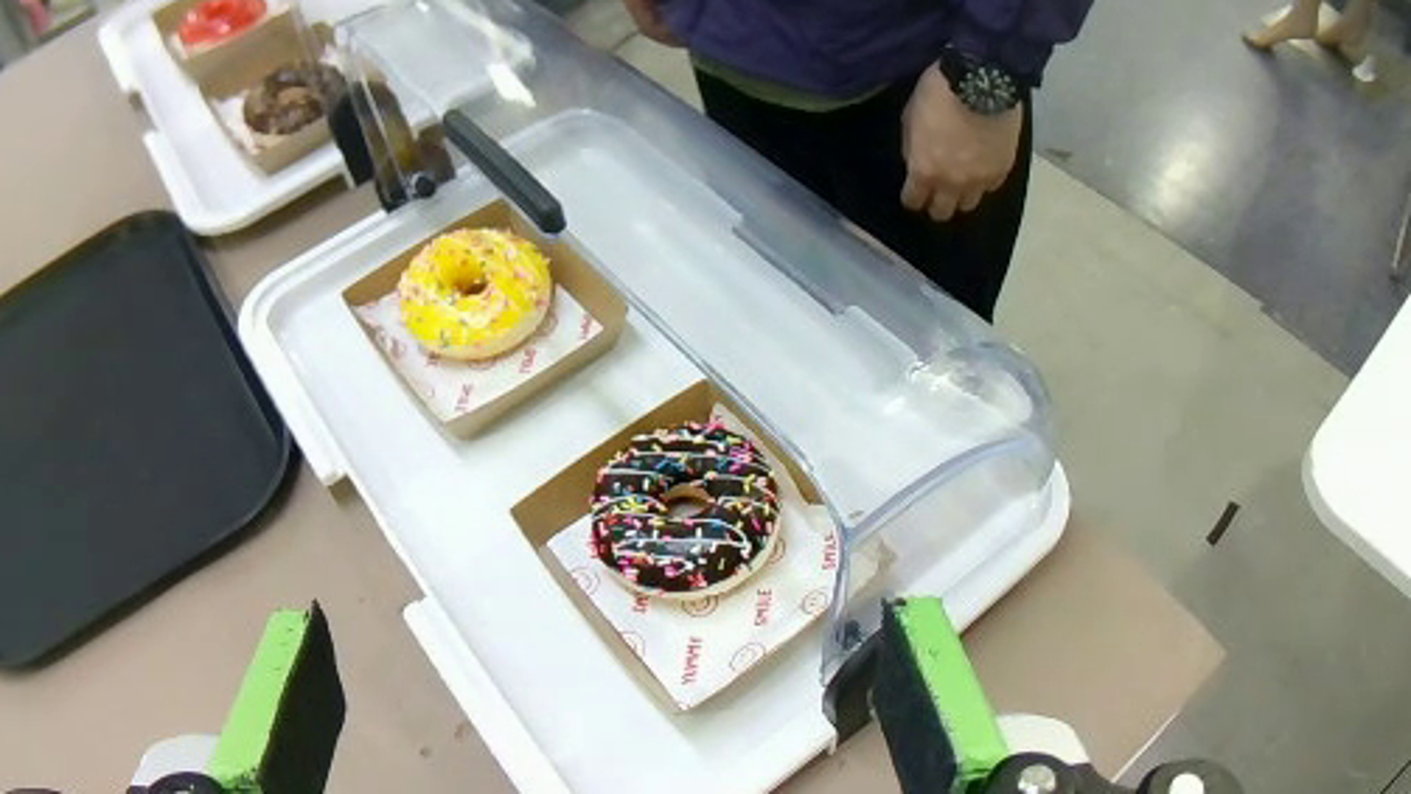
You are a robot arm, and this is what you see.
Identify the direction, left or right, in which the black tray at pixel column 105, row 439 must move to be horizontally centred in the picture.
right
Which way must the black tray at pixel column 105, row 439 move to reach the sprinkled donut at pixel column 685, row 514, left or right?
right
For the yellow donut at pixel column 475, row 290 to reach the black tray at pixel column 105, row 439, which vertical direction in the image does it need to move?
down
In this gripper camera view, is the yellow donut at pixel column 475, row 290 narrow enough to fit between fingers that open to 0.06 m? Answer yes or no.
no
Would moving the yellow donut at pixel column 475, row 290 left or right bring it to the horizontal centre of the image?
right
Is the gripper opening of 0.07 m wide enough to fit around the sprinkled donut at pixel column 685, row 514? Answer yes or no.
no
